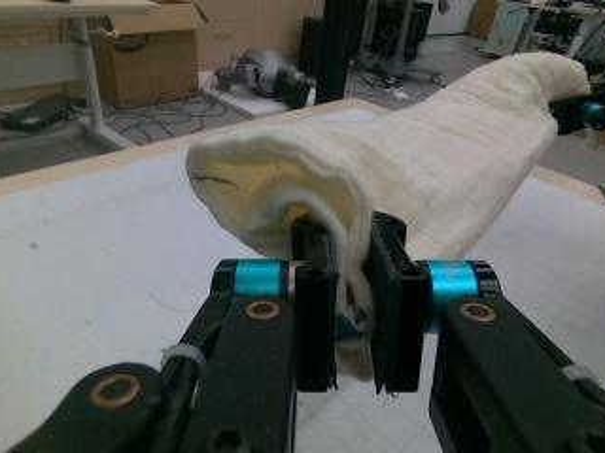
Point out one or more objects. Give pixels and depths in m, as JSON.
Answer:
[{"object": "towel", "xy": [432, 161], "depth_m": 0.178}]

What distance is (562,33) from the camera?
349.2 cm

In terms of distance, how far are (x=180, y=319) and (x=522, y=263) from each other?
30.4cm

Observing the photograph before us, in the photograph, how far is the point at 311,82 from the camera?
101.73 inches

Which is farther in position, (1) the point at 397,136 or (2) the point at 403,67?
(2) the point at 403,67

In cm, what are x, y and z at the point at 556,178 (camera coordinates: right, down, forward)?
(35.5, -6.7, 56.8)

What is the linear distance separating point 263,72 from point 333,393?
8.148 feet

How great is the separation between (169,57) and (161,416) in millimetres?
2544

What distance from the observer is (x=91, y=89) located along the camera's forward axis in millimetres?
1771

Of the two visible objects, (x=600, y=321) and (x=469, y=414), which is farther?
(x=600, y=321)

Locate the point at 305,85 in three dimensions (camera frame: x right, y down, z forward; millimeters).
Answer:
(16, -851, 2468)

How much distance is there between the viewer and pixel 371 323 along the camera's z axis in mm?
95

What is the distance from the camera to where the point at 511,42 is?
408.4cm

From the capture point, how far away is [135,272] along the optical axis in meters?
0.31

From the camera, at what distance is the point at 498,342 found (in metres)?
0.06

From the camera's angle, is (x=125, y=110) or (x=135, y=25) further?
(x=125, y=110)

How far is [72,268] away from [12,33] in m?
1.90

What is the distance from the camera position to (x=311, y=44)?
9.964ft
